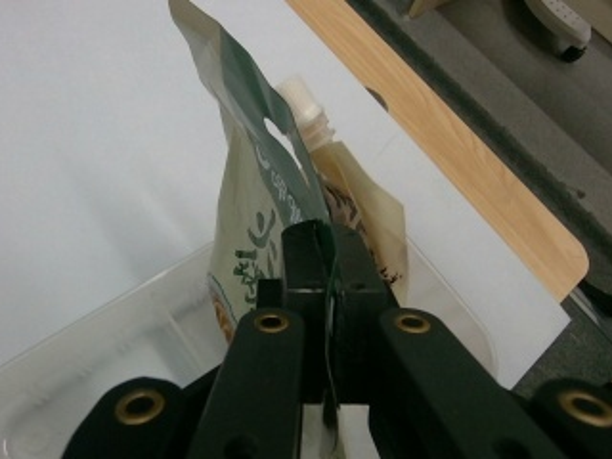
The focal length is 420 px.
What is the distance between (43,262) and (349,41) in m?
0.36

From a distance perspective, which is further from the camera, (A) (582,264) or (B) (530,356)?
(A) (582,264)

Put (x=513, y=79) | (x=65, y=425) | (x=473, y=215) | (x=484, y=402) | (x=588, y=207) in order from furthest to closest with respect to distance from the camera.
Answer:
1. (x=513, y=79)
2. (x=588, y=207)
3. (x=473, y=215)
4. (x=65, y=425)
5. (x=484, y=402)

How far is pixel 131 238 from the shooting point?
0.28m

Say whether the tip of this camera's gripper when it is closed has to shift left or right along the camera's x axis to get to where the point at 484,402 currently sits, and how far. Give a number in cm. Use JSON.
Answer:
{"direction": "right", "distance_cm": 2.0}

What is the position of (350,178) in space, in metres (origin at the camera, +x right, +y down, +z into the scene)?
(0.015, -0.017, 0.138)

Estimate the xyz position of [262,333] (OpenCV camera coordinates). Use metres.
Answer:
(-0.007, 0.017, 0.068)

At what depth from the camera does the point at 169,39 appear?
0.36 metres

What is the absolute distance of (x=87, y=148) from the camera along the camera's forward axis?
296 mm

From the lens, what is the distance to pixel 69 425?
0.727ft

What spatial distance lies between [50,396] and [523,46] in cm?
184.6

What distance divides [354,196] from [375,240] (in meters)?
0.02

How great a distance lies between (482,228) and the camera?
0.36 meters

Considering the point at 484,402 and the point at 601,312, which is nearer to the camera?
the point at 484,402

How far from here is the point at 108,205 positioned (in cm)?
28.2

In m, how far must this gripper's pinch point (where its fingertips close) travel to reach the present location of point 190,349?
0.17

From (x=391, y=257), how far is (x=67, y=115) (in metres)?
0.28

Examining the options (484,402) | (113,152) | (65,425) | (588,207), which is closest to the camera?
(484,402)

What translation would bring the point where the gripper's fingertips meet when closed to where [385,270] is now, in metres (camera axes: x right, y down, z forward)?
(0.025, 0.008, 0.033)

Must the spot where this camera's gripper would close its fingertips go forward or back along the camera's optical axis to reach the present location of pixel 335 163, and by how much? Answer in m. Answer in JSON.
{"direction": "forward", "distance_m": 0.029}

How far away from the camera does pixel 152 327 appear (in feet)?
0.83

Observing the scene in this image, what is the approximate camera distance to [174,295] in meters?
0.26

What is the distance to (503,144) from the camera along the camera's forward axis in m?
1.35

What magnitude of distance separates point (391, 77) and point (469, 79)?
1.16 m

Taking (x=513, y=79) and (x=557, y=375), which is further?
(x=513, y=79)

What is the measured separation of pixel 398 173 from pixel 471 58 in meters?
1.35

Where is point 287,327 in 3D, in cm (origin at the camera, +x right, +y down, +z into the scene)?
(-0.3, 1.6, 6.9)
